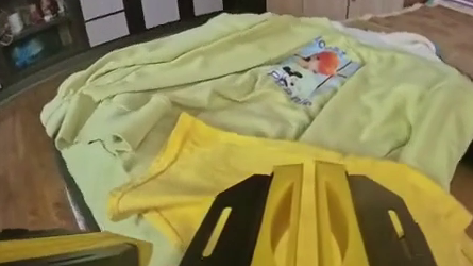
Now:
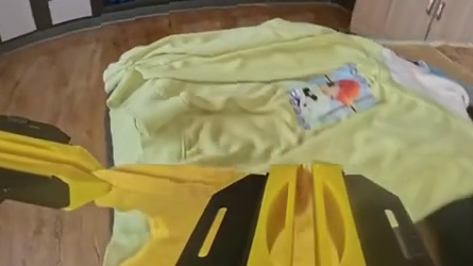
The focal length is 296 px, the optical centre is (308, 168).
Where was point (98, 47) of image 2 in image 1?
[16, 118]
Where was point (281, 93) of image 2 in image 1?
[263, 77]
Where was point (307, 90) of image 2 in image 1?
[288, 69]
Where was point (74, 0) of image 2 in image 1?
out of view
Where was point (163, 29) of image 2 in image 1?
hidden
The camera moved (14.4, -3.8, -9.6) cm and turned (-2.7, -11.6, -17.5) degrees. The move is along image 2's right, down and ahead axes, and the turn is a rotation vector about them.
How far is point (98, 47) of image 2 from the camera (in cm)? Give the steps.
Match in image 1: (16, 118)
Lens distortion: too large to triangulate
Depth by eye ≈ 215.9 cm
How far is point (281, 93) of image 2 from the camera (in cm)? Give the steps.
Match in image 1: (263, 77)
Lens distortion: small
Without the rotation = (263, 77) rotated by (2.7, 11.6, 17.5) degrees = (354, 61)
Parallax in x = 354 − 281 = 73 px
Pixels from centre = 354 − 308 = 46 px
Depth = (focal length × move right − pixels from centre × move ahead) / parallax = (296 × 14.4 − 46 × (-9.6)) / 73 = (4262.4 − (-441.6)) / 73 = 4704 / 73 = 64.4 cm
